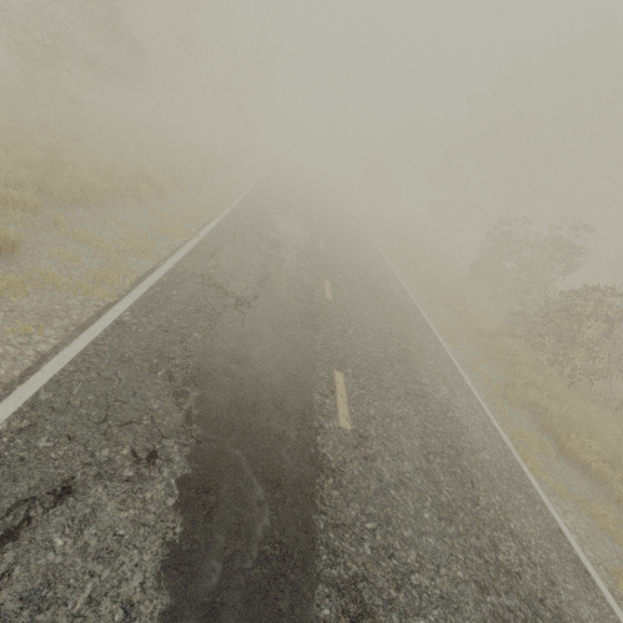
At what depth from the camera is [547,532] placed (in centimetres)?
563

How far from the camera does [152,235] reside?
9502mm

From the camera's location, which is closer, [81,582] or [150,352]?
[81,582]

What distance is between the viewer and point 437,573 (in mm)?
3972

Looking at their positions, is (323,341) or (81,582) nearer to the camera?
(81,582)

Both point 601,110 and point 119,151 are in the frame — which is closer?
point 119,151

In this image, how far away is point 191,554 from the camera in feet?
9.85

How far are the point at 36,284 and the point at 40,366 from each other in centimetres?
215

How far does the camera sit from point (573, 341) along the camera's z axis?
1290 centimetres

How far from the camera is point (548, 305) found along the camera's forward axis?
15458mm

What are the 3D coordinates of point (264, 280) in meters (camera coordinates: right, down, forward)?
(-1.14, -0.70, 9.32)

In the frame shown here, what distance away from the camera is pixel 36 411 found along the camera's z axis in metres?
3.61

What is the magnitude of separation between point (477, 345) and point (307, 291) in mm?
6620

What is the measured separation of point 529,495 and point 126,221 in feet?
32.5

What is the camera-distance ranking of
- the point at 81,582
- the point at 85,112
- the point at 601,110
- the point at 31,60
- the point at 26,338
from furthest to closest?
1. the point at 601,110
2. the point at 85,112
3. the point at 31,60
4. the point at 26,338
5. the point at 81,582

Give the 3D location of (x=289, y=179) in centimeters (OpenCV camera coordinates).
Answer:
(-185, -993, 3107)

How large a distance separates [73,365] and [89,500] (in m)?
1.86

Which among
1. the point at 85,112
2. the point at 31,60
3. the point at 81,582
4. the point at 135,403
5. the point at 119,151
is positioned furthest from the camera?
the point at 85,112

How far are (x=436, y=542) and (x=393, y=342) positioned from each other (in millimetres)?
5420

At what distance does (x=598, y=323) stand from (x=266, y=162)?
98.3 ft

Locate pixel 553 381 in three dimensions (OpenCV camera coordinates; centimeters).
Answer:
(650, 194, 1129)

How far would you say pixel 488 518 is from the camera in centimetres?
521
